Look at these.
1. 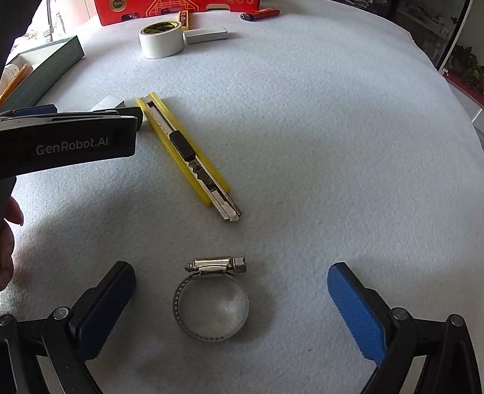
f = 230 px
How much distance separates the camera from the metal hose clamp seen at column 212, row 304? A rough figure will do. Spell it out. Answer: Ten centimetres
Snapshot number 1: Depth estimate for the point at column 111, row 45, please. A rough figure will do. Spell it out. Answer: Twenty-three centimetres
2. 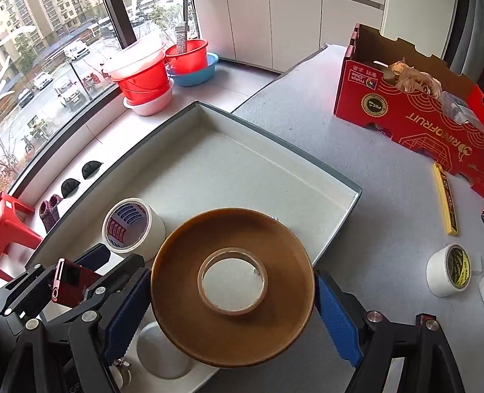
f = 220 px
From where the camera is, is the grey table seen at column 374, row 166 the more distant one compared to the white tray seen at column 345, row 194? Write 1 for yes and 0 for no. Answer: 1
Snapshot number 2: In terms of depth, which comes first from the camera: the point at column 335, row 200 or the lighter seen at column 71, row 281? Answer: The lighter seen at column 71, row 281
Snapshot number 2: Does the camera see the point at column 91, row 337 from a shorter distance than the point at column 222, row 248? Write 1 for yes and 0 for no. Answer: 1
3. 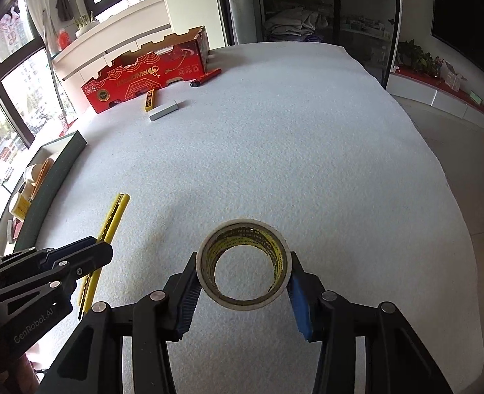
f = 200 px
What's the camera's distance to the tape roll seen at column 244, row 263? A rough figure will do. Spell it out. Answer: Fifteen centimetres
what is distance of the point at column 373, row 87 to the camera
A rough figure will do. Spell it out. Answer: Twenty-nine centimetres
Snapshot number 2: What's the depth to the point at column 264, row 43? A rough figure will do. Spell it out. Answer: One hundred eight centimetres
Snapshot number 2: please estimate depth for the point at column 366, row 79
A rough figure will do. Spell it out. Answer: Twenty centimetres
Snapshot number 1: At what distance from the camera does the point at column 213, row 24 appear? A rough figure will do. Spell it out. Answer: Twenty-six centimetres
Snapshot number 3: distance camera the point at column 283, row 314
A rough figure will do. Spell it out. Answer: Twelve centimetres
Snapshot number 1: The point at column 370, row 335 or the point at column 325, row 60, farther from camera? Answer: The point at column 325, row 60
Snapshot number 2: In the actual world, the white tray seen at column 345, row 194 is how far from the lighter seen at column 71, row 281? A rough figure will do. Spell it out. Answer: Twenty-three centimetres
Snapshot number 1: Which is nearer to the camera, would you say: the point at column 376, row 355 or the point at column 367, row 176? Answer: The point at column 376, row 355
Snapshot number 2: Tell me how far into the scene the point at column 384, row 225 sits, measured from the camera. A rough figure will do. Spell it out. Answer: Eighteen centimetres
